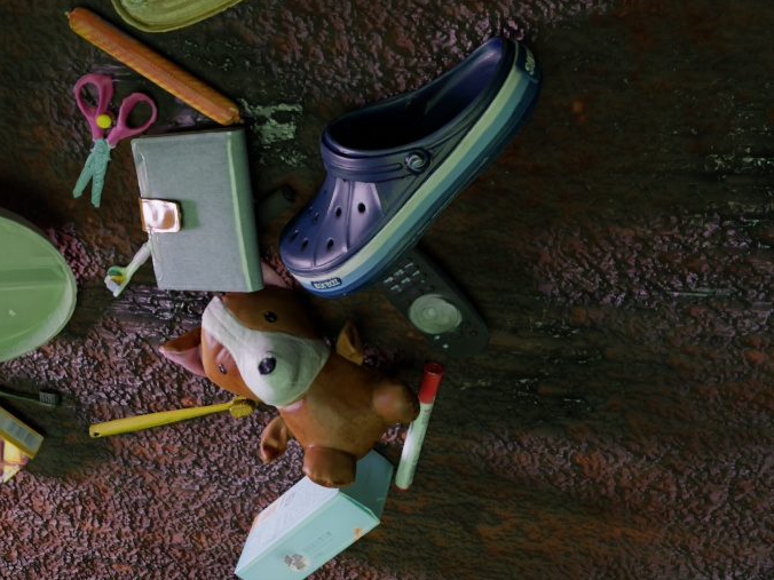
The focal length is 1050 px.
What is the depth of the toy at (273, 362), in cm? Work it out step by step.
Opposite edges: (215, 296), (367, 454)
Real size parallel to the image plane ≈ 18.4 cm
Size in the image = √((367 − 215)² + (454 − 296)²) = 219 px
Depth = focal length × real size / size in the image = 1050 × 18.4 / 219 = 88.2 cm
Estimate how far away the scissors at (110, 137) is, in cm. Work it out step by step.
Opposite edges: (98, 73), (98, 206)
Real size parallel to the image plane ≈ 11.2 cm
Size in the image = 206 − 73 = 133 px
Depth = focal length × real size / size in the image = 1050 × 11.2 / 133 = 88.4 cm
